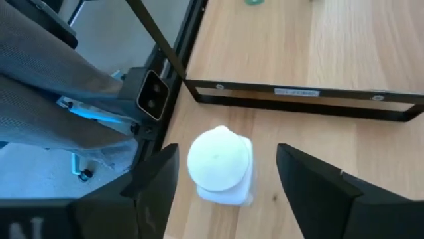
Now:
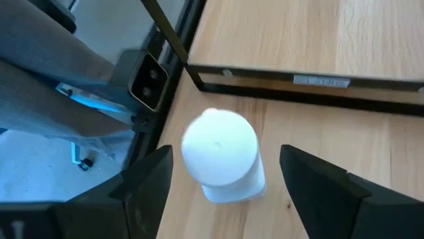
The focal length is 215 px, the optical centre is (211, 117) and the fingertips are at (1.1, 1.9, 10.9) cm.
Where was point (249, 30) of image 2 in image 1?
[237, 50]
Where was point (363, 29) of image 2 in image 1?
[329, 50]
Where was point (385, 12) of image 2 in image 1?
[345, 36]
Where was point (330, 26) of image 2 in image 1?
[303, 47]
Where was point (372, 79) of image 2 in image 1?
[336, 90]
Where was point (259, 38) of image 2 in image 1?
[245, 57]
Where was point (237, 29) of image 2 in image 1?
[227, 49]
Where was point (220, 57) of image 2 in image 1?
[213, 73]
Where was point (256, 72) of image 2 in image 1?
[244, 85]
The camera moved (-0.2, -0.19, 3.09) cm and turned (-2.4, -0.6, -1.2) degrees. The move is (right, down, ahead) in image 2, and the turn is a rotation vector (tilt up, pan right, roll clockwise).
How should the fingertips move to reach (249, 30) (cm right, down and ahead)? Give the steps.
Match in image 1: (237, 50)
Lens distortion: small, but the shift is too small to rely on once the turn is undone
Depth ≈ 17.5 cm
Right of the camera = (x − centre x) × depth / focal length = (249 − 211) × 17.5 / 215 = 3.1 cm
Down from the camera = (y − centre y) × depth / focal length = (30 − 117) × 17.5 / 215 = -7.1 cm
From the fingertips = (right, down, depth) − fingertips = (3.1, -7.1, 17.5) − (1.1, 1.9, 10.9) = (2.0, -9.0, 6.6) cm
Between the fingers? no
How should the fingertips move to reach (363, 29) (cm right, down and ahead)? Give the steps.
Match in image 1: (329, 50)
Lens distortion: small
Corrected for the turn = (329, 50) rotated by (2.4, 0.6, 1.2) degrees = (335, 42)
Parallax in x = 335 − 363 = -28 px
Pixels from centre = 335 − 211 = 124 px
Depth = (focal length × move right − pixels from centre × move ahead) / parallax = (215 × (-0.2) − 124 × 3.09) / (-28) = (-43 − 383.16) / (-28) = -426.16 / (-28) = 15.2 cm
Right of the camera ≈ 10.9 cm
Down from the camera ≈ -6.3 cm
From the fingertips = (right, down, depth) − fingertips = (10.9, -6.3, 15.2) − (1.1, 1.9, 10.9) = (9.8, -8.2, 4.3) cm
Between the fingers? no
